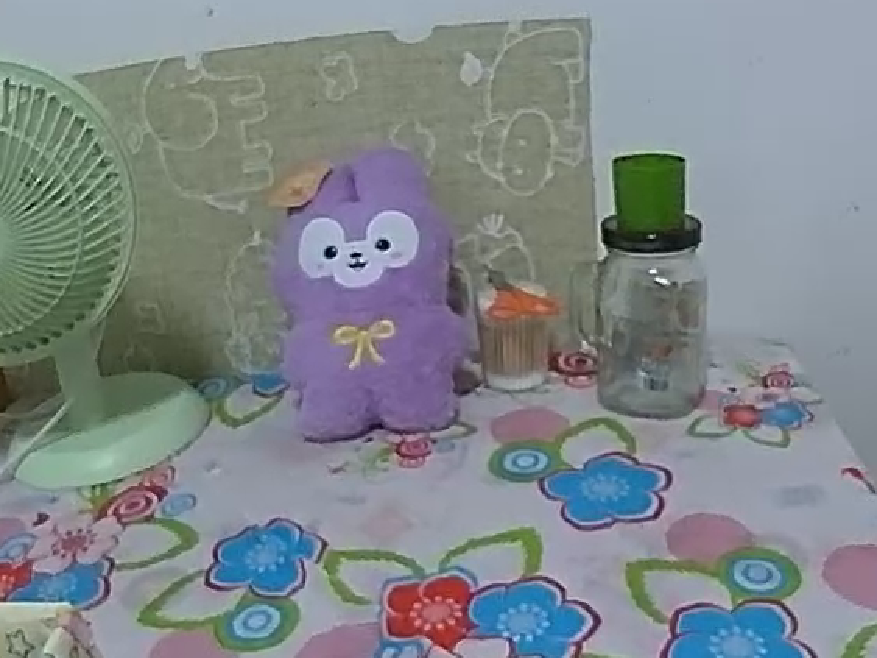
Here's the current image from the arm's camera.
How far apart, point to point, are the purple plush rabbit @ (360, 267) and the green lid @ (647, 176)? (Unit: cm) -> 21.7
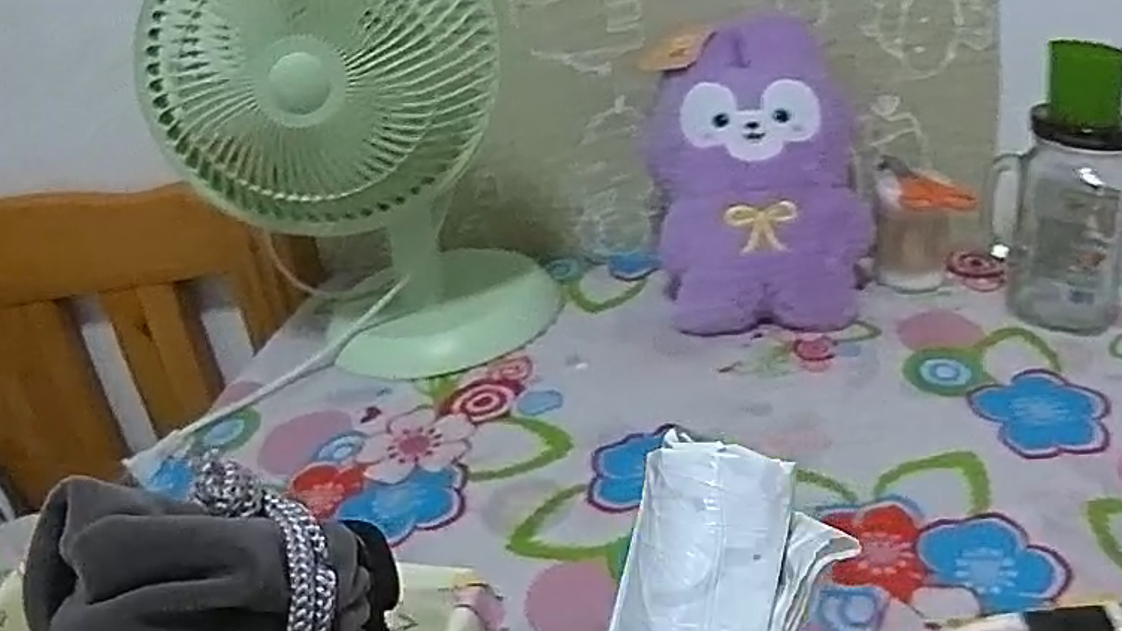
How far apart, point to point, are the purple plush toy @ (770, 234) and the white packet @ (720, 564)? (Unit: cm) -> 48.1
